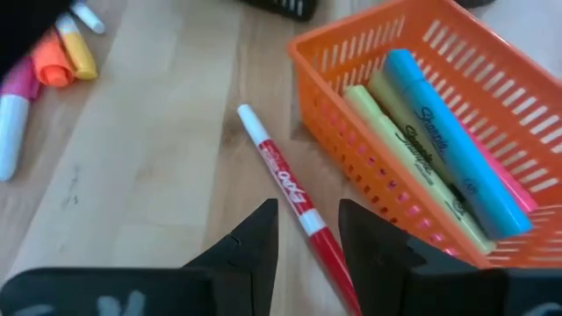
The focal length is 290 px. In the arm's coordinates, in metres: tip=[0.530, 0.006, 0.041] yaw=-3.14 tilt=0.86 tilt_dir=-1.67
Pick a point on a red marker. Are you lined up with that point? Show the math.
Red marker: pixel (327, 248)
Going straight down, the gripper lands at: (290, 237)
Gap right in the image ≈ 0.018 m
Gap up in the image ≈ -0.007 m
Image right, in the arm's axes = (cos(yaw), sin(yaw)) = (cos(-3.14), sin(-3.14)) = (-1.000, -0.002)
Image up, in the arm's axes = (-sin(yaw), cos(yaw)) = (0.002, -1.000)
Move = gap right * image right + gap up * image up = 0.018 * (-1.000, -0.002) + (-0.007) * (0.002, -1.000) = (-0.018, 0.007) m
New position = tip + move = (0.530, 0.006) + (-0.018, 0.007) = (0.512, 0.013) m
Distance to move = sqrt((-0.018)^2 + 0.007^2) = 0.019 m
Lined up (within 0.02 m)? 0.019 < 0.02, so yes
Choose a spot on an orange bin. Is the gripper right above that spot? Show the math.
Orange bin: pixel (500, 93)
Going straight down, the gripper lands at: (290, 237)
Gap right in the image ≈ 0.119 m
Gap up in the image ≈ 0.076 m
Image right, in the arm's axes = (cos(yaw), sin(yaw)) = (cos(-3.14), sin(-3.14)) = (-1.000, -0.002)
Image up, in the arm's axes = (-sin(yaw), cos(yaw)) = (0.002, -1.000)
Move = gap right * image right + gap up * image up = 0.119 * (-1.000, -0.002) + 0.076 * (0.002, -1.000) = (-0.119, -0.076) m
New position = tip + move = (0.530, 0.006) + (-0.119, -0.076) = (0.411, -0.070) m
Distance to move = sqrt((-0.119)^2 + (-0.076)^2) = 0.141 m
Lined up (within 0.02 m)? 0.141 >= 0.02, so no
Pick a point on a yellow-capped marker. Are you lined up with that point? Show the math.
Yellow-capped marker: pixel (79, 52)
Going straight down, the gripper lands at: (290, 237)
Gap right in the image ≈ -0.138 m
Gap up in the image ≈ 0.111 m
Image right, in the arm's axes = (cos(yaw), sin(yaw)) = (cos(-3.14), sin(-3.14)) = (-1.000, -0.002)
Image up, in the arm's axes = (-sin(yaw), cos(yaw)) = (0.002, -1.000)
Move = gap right * image right + gap up * image up = -0.138 * (-1.000, -0.002) + 0.111 * (0.002, -1.000) = (0.138, -0.111) m
New position = tip + move = (0.530, 0.006) + (0.138, -0.111) = (0.668, -0.105) m
Distance to move = sqrt(0.138^2 + (-0.111)^2) = 0.177 m
Lined up (within 0.02 m)? 0.177 >= 0.02, so no
